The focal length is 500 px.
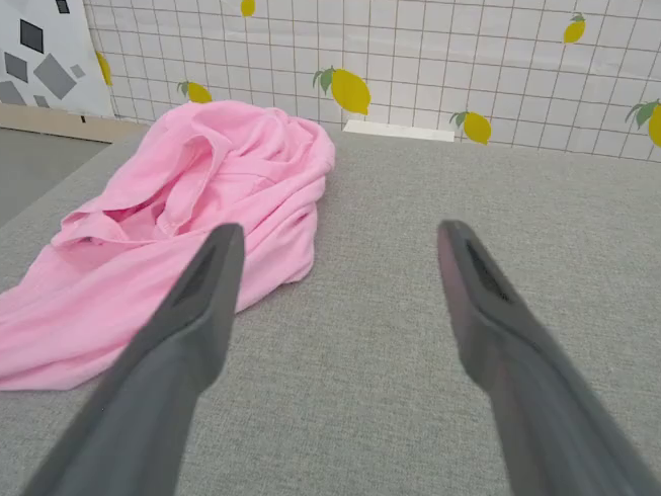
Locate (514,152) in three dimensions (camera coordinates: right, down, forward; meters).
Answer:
(0.168, -0.089, 0.450)

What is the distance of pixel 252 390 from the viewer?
0.250 m

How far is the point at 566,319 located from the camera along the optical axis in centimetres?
28.1

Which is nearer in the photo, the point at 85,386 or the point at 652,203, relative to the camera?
the point at 85,386

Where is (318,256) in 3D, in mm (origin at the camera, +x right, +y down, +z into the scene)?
(-9, 4, 323)

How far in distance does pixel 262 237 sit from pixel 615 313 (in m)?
0.205

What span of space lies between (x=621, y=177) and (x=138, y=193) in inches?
15.03

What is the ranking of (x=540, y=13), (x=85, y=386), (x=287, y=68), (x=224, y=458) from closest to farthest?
(x=224, y=458), (x=85, y=386), (x=540, y=13), (x=287, y=68)

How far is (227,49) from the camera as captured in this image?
95.6 cm

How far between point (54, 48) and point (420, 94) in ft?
2.656

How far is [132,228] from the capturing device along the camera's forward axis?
31.6 centimetres

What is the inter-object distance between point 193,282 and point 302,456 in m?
0.163

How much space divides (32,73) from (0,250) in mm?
966

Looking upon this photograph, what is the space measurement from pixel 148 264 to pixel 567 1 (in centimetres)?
80.7

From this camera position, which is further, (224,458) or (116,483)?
(224,458)

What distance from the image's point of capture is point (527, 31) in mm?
812

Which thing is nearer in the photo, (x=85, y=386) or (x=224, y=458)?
(x=224, y=458)

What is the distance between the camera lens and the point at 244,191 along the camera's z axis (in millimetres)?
300

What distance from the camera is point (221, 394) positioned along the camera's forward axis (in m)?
0.249

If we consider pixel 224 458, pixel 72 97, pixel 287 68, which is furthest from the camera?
pixel 72 97

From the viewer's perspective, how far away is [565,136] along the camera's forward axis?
908 millimetres

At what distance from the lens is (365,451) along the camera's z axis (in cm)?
22.8

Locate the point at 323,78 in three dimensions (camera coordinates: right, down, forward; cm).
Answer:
(-1.6, -33.6, 94.8)
